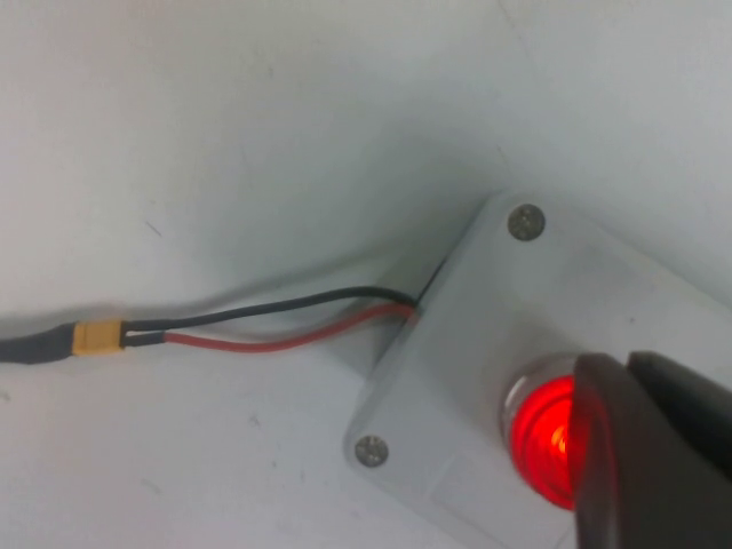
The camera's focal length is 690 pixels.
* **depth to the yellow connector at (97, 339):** 21.6 cm
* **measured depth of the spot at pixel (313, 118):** 20.1 cm
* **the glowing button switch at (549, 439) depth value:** 12.9 cm
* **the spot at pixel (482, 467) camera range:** 14.5 cm
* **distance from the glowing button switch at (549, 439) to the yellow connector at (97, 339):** 14.5 cm
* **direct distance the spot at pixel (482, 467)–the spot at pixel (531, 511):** 1.4 cm
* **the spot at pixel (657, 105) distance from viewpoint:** 18.8 cm
